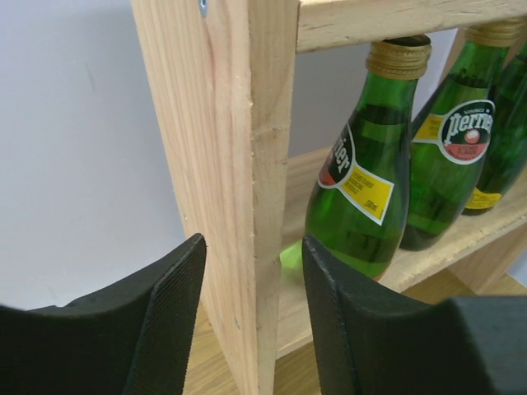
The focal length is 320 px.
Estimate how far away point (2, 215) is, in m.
0.334
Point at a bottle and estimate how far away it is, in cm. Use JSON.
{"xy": [453, 125], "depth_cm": 21.8}
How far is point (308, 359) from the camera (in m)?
0.428
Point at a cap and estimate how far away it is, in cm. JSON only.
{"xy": [399, 58], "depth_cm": 14.5}
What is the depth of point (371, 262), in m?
0.214
